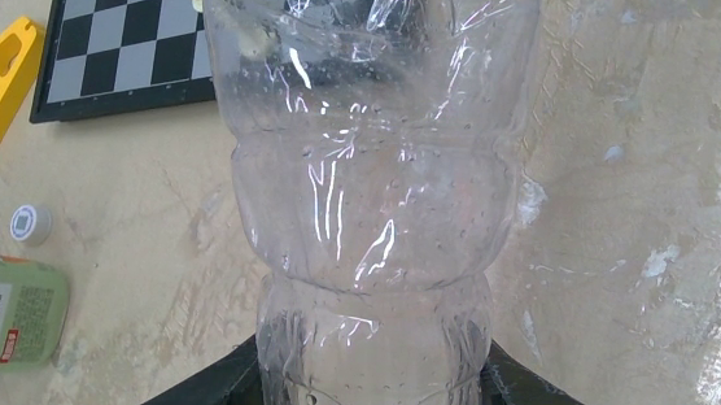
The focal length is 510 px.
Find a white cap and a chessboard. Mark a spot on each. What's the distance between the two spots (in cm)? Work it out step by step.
White cap: pixel (31, 218), depth ~ 38.7 cm
Chessboard: pixel (125, 39), depth ~ 37.4 cm
Offset in the image plane ~ 15.5 cm
Depth offset = 38.7 - 37.4 = 1.3 cm
Straight-line distance = sqrt(offset in the image plane**2 + depth offset**2) = sqrt(15.5**2 + 1.3**2) = 15.6 cm
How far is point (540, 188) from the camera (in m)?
0.269
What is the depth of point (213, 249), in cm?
33.5
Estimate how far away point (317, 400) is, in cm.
8.5
